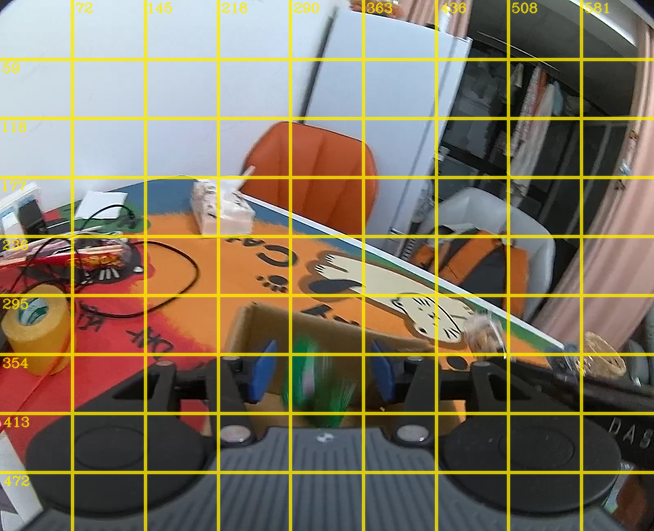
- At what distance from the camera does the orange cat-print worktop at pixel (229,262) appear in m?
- Around 0.432 m.
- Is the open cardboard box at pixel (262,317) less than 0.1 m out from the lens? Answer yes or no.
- No.
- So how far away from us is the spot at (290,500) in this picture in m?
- Around 0.041 m.
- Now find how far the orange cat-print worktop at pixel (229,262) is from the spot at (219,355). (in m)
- Around 0.177 m.
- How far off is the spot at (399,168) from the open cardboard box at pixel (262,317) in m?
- Around 1.010 m.
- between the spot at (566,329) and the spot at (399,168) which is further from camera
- The spot at (566,329).
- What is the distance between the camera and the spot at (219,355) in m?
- Around 0.288 m.
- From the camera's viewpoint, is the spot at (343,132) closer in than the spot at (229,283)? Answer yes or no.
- No.
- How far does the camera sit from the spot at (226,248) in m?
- Around 0.461 m.
